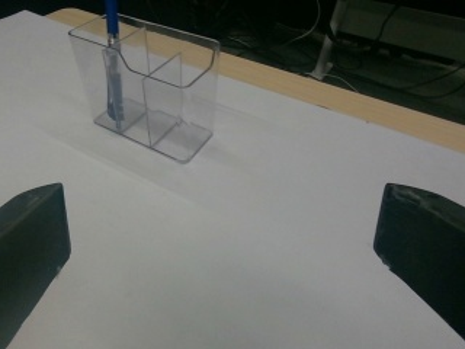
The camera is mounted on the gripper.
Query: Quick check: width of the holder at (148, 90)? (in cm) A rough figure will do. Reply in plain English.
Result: The real-world width of the holder at (148, 90) is close to 13 cm.
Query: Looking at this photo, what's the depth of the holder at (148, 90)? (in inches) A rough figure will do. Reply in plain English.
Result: The holder at (148, 90) has a depth from the camera of 10 in.
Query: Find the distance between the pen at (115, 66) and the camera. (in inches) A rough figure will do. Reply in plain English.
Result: The pen at (115, 66) appears at a camera distance of 11 in.
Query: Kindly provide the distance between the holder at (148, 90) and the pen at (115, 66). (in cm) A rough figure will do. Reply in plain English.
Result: Going straight from the holder at (148, 90) to the pen at (115, 66) covers 4 cm.
